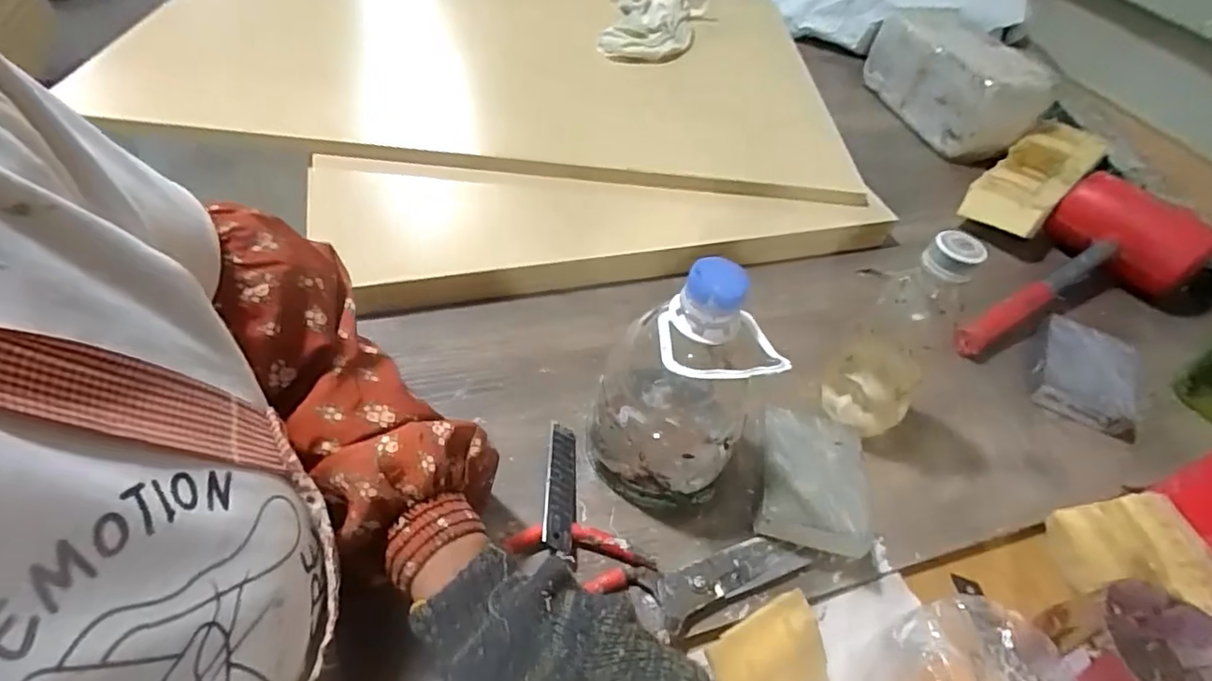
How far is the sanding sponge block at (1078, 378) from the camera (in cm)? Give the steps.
Opposite edges: (1029, 373), (1138, 417)
Physical size ≈ 10.0 cm
Apparent size = √((1138 - 1029)² + (417 - 373)²) = 118 px
Focal length ≈ 600 px
Distance from the camera = focal length · physical size / apparent size = 600 · 10.0 / 118 = 50.8 cm
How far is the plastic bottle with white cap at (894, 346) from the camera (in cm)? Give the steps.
Opposite edges: (963, 231), (842, 424)
Physical size ≈ 15.5 cm
Apparent size = √((963 - 842)² + (424 - 231)²) = 228 px
Distance from the camera = focal length · physical size / apparent size = 600 · 15.5 / 228 = 40.8 cm
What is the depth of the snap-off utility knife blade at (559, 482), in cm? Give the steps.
Opposite edges: (566, 426), (558, 555)
Physical size ≈ 8.7 cm
Apparent size = √((566 - 558)² + (555 - 426)²) = 129 px
Distance from the camera = focal length · physical size / apparent size = 600 · 8.7 / 129 = 40.5 cm
